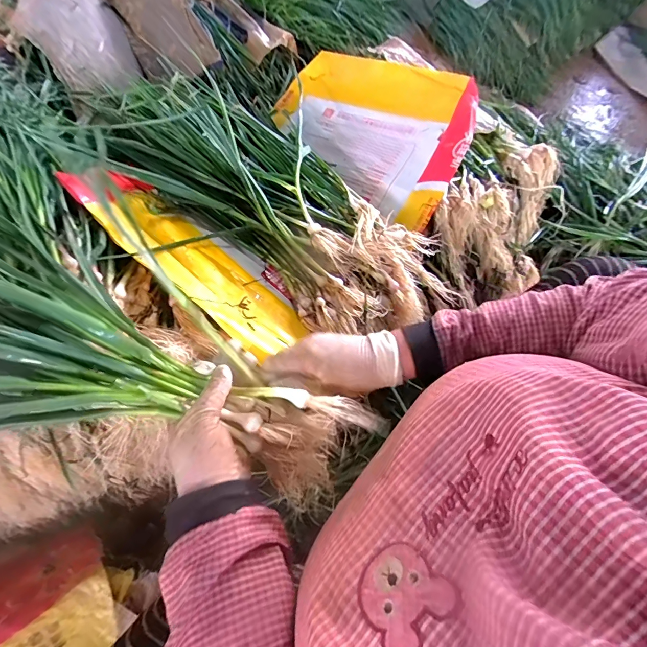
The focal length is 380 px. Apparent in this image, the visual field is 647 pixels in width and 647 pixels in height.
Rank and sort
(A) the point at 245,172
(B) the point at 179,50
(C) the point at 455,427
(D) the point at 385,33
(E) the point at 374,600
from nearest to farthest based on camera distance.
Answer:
(E) the point at 374,600 → (C) the point at 455,427 → (A) the point at 245,172 → (B) the point at 179,50 → (D) the point at 385,33

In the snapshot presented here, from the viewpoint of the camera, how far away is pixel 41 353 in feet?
1.127

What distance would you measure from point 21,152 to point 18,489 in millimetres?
447

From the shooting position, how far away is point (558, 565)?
0.575ft

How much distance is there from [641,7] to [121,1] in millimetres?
1841

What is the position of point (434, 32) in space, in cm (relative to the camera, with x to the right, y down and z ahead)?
(38.8, -101.9, 134.3)

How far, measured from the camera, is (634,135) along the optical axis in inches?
53.60

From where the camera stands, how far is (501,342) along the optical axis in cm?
36.6

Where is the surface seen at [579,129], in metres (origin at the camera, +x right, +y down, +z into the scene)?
(0.939, -0.711, 1.404)

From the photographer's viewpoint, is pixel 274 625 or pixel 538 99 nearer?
pixel 274 625

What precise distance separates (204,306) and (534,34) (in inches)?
65.16

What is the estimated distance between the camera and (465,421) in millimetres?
258

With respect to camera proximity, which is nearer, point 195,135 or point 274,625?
point 274,625

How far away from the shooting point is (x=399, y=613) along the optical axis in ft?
0.673

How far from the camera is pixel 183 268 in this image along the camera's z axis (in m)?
0.544

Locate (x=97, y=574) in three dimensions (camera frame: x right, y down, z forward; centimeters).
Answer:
(-36.3, 40.2, 61.4)

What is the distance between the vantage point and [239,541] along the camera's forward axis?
0.289 metres

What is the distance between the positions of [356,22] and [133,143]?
1.024 metres

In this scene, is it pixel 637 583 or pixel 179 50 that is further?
pixel 179 50

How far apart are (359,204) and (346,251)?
0.096 m

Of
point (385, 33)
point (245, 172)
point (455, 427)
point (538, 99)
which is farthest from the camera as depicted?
point (538, 99)

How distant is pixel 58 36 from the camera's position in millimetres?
883

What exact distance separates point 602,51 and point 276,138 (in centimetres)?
173.4
